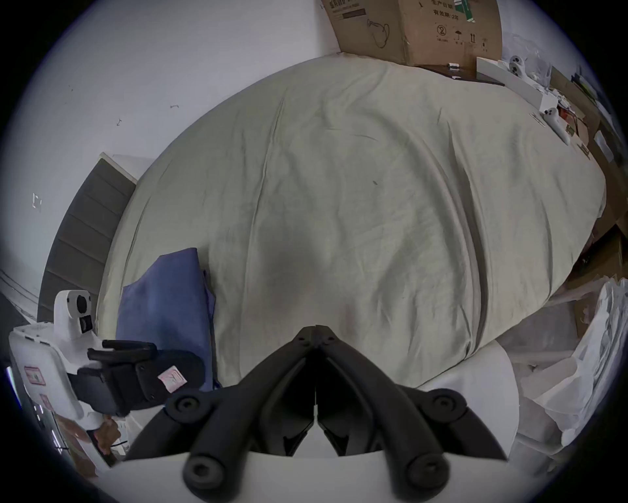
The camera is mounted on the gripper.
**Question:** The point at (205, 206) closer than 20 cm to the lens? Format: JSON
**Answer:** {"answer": false}

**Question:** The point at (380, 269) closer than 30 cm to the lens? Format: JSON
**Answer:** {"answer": true}

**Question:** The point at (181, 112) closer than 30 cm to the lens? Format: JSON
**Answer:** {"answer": false}

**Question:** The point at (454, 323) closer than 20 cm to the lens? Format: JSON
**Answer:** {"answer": true}

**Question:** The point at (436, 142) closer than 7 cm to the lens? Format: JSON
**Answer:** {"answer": false}

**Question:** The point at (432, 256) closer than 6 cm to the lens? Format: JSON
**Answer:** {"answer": false}

